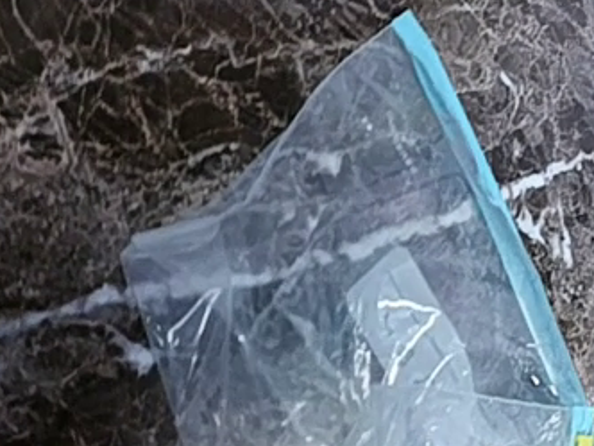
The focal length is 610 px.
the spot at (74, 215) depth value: 12.3 cm.
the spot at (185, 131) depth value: 14.0 cm.
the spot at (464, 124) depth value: 19.3 cm.
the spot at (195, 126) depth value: 14.2 cm.
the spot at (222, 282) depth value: 14.1 cm.
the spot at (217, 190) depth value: 14.3 cm.
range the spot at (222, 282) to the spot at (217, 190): 2.1 cm.
